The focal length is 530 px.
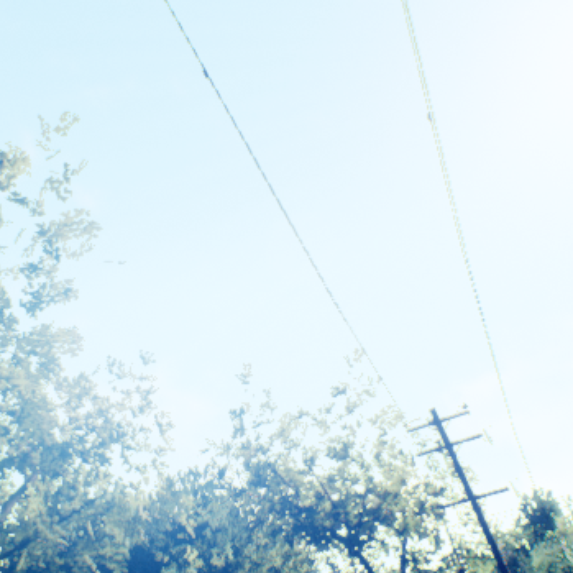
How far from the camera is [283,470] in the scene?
142 ft

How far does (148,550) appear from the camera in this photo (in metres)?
61.5

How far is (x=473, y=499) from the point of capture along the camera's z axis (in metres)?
16.0

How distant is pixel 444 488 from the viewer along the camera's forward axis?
157ft

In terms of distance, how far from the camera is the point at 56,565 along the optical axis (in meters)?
16.1

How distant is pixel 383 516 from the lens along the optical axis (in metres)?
44.4

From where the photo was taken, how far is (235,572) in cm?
5767

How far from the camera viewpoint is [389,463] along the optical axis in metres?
36.5

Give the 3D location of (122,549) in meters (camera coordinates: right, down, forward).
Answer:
(-6.37, 10.12, 18.93)

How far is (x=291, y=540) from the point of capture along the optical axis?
38.3 meters
